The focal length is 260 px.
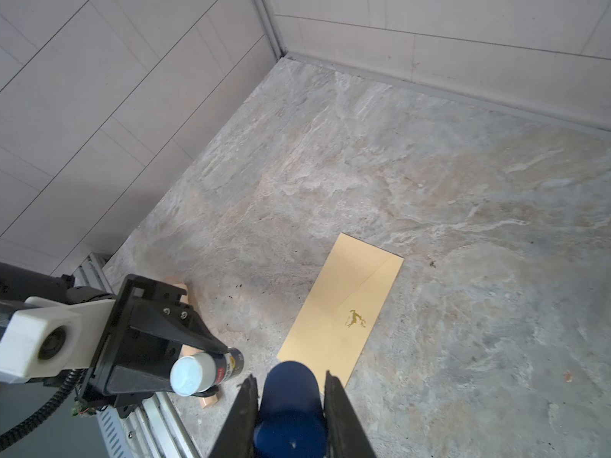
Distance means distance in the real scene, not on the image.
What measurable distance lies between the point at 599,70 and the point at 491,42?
0.138m

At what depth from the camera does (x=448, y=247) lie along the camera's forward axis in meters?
0.389

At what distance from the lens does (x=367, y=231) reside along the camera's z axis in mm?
438

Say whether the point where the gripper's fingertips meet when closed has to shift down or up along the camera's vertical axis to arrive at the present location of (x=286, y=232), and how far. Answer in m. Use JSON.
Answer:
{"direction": "up", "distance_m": 0.048}

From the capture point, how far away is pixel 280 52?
770 millimetres

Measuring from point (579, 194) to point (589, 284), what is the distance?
117 millimetres

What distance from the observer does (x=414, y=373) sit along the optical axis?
33.3cm

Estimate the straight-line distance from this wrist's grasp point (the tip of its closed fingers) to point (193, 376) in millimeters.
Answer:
106

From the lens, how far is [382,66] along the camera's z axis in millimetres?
596

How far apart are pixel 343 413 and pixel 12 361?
17.9 cm

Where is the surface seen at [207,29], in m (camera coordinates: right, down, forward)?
(-0.237, -0.442, 0.634)

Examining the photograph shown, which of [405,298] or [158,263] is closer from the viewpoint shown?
[405,298]

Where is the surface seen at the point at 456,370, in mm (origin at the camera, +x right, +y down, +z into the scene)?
(189, 167, 322)

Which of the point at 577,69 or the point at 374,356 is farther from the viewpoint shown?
the point at 577,69

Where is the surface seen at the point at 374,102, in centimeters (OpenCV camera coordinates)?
(14.0, -24.3, 55.9)

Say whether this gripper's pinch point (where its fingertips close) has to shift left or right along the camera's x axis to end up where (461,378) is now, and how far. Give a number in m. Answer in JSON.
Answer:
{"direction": "right", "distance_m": 0.198}

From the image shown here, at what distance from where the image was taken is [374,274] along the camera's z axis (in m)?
0.401

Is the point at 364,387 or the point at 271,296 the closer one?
the point at 364,387

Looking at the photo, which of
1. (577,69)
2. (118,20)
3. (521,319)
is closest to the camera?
(521,319)

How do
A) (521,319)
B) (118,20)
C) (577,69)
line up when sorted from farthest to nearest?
(118,20) > (577,69) > (521,319)

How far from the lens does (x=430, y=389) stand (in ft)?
1.052

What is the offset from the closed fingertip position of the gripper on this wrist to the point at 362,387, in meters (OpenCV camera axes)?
(0.083, 0.147, 0.252)

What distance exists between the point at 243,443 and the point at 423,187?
45.0 centimetres

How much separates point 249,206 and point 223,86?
376mm

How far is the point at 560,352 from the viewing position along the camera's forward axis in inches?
11.91

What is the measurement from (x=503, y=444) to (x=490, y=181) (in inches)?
12.77

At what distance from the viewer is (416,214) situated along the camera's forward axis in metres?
0.425
